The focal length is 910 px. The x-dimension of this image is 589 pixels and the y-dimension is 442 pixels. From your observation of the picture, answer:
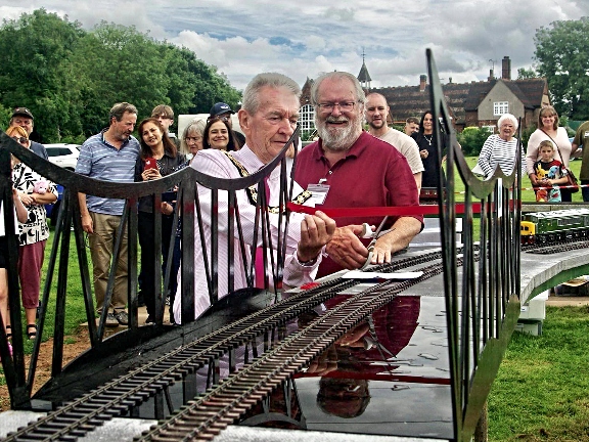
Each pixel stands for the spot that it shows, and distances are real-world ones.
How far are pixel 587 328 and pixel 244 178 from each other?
8.69 m

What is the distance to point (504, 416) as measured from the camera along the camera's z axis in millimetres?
8391

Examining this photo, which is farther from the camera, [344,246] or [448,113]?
[344,246]

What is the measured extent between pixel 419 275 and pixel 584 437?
3.28 m

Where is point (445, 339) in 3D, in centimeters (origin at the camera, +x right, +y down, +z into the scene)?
(62, 49, 376)

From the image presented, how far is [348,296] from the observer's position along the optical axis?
4.81 metres

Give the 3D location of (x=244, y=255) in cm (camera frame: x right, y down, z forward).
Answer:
(-25, 17, 461)

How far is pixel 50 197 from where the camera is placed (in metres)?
7.87

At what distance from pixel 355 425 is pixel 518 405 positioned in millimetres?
6743

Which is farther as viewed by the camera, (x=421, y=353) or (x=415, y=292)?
(x=415, y=292)

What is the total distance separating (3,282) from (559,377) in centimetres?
588

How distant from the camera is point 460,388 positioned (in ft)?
8.45

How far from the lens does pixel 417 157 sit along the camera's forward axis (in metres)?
10.3

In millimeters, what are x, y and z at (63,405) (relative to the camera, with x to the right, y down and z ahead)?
(-597, 478, 2350)

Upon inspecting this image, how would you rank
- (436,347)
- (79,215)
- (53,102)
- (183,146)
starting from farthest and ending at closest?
(53,102) → (183,146) → (436,347) → (79,215)

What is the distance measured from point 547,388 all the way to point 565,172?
659 centimetres

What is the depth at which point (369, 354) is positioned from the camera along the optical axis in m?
3.30

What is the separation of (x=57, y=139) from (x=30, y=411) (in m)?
73.6

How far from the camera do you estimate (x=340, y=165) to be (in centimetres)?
642

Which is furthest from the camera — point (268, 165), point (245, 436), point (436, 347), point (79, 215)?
point (268, 165)

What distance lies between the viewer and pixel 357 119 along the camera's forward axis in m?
6.43

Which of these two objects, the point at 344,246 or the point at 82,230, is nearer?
the point at 82,230

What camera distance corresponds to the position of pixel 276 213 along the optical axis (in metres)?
5.19
